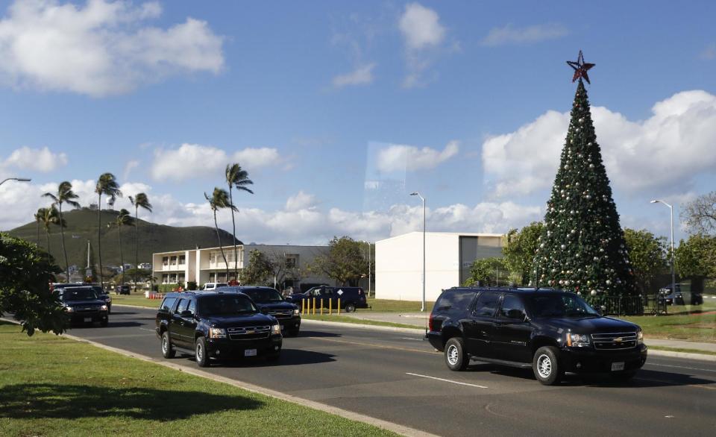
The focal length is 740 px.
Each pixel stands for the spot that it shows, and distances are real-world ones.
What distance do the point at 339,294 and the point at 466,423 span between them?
136ft

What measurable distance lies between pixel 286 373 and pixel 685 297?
3350 cm

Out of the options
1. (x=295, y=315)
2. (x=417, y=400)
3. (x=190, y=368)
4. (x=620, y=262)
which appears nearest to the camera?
(x=417, y=400)

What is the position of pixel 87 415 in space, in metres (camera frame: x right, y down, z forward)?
(-3.41, 2.48, 9.30)

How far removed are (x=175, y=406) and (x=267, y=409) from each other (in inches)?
49.6

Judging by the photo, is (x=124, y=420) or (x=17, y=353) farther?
(x=17, y=353)

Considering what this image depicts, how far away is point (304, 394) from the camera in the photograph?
12406 mm

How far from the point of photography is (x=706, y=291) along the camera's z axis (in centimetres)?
3928

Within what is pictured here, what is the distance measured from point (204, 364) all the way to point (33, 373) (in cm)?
405

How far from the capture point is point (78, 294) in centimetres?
3400

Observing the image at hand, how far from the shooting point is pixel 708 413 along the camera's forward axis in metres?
10.6

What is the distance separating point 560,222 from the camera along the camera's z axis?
35.6m

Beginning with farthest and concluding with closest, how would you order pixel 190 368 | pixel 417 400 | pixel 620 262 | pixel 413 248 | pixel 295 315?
pixel 413 248 → pixel 620 262 → pixel 295 315 → pixel 190 368 → pixel 417 400

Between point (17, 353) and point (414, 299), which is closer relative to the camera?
point (17, 353)

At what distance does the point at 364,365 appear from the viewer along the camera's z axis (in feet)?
55.7

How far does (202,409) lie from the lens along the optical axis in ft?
32.3

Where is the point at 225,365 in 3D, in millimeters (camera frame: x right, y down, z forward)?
(-3041, 3384, 16938)

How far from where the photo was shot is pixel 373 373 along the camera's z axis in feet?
50.2

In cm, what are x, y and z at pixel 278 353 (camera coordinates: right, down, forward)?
(-187, 319, 1739)

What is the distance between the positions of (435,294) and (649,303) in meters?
29.1

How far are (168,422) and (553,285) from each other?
28837 mm

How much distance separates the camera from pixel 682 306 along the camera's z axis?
140ft

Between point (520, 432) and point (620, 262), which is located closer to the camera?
point (520, 432)
